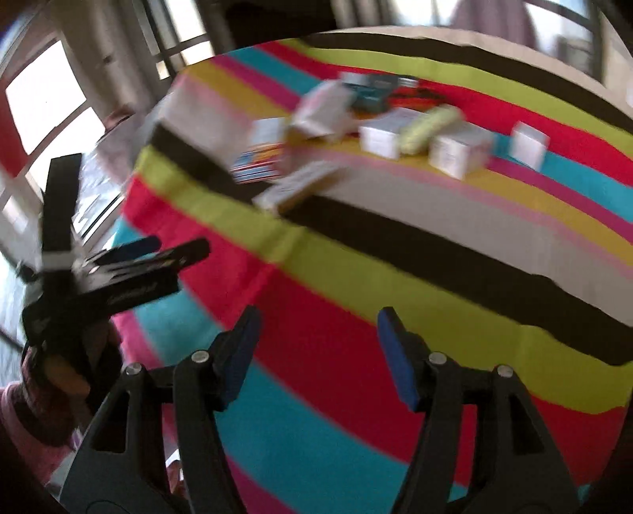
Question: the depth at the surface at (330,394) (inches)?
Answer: about 5.0 inches

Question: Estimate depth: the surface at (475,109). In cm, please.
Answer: about 26.4 centimetres

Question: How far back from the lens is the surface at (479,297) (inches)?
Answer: about 5.5 inches

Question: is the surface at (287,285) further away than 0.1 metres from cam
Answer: yes

